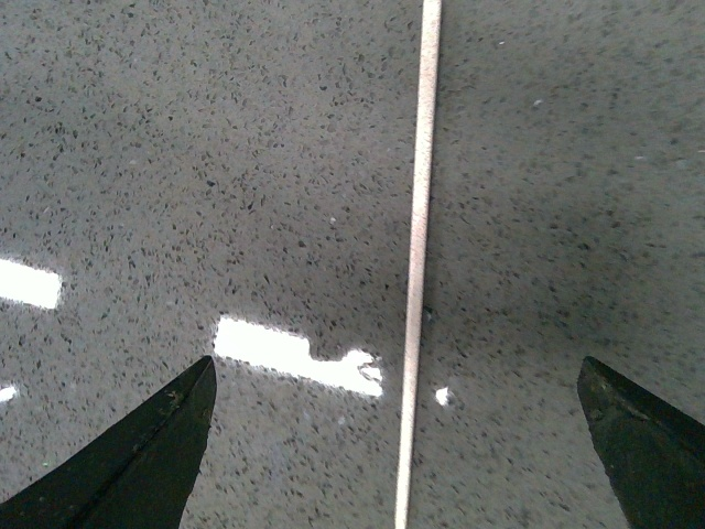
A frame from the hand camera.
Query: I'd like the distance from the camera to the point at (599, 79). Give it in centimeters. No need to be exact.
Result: 17
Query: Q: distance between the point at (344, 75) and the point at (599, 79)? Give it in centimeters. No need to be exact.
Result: 10
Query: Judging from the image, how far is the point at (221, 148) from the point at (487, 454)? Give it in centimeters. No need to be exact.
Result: 18
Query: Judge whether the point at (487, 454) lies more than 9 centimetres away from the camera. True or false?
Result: True.
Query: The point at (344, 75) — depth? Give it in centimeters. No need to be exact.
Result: 19
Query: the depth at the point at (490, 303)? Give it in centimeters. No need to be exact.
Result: 18
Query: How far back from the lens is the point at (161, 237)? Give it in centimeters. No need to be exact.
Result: 20
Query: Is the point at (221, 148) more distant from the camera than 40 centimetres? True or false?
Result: False.
